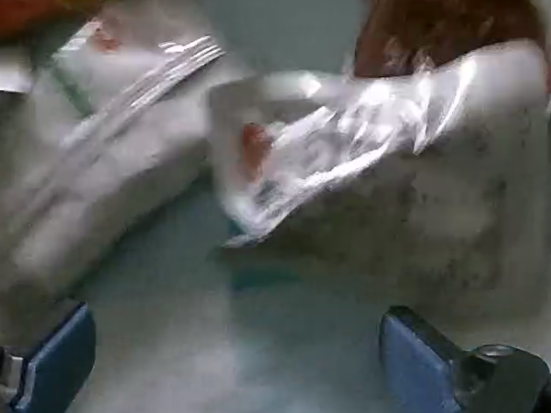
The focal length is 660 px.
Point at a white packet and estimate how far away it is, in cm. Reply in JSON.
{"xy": [410, 189], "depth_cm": 13.3}
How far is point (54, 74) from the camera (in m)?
0.20
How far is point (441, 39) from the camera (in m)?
0.16
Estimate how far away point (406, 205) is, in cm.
13.6
